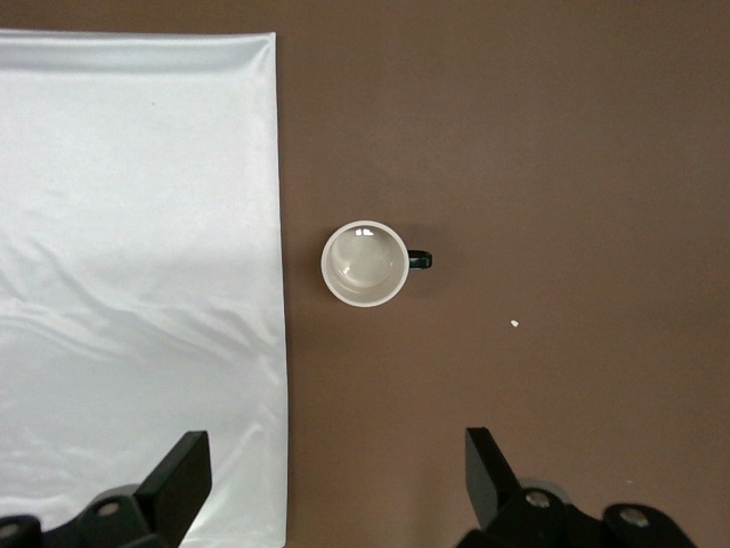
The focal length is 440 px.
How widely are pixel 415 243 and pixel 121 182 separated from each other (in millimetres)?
373

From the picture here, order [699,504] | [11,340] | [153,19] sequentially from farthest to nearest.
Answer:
[699,504] > [11,340] > [153,19]

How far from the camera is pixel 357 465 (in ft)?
1.993

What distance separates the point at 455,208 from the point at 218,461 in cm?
46.3

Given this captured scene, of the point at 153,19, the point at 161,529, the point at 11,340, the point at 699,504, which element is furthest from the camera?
the point at 699,504

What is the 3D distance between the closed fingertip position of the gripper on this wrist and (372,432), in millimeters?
463

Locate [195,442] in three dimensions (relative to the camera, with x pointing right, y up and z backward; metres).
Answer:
(-0.055, -0.053, -0.139)

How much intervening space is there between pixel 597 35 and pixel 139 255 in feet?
2.048

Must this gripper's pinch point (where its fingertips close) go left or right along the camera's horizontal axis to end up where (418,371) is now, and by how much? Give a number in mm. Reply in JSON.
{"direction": "right", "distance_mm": 78}

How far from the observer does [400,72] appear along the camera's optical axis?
0.529 m

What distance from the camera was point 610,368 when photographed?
23.37 inches

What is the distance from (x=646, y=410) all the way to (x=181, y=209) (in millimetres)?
674

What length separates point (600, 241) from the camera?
22.29 inches

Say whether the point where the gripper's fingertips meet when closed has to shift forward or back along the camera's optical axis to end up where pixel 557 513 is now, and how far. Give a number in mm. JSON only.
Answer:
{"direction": "back", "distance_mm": 64}

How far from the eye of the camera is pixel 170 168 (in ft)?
1.771

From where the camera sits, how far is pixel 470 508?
0.622 m

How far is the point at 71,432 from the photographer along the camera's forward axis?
588 millimetres

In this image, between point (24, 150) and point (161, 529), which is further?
point (24, 150)

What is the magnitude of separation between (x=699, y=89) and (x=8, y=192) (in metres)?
0.861

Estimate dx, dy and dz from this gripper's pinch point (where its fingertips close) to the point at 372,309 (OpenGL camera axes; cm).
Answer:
(1.7, 1.5, -41.1)

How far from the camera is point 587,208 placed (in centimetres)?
55.9

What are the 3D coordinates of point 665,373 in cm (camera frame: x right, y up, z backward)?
(40.6, -13.4, -59.6)

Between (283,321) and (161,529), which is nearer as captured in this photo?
(161,529)

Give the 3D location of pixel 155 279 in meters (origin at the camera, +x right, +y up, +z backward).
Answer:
(-0.270, -0.004, -0.560)

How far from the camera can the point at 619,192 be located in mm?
557
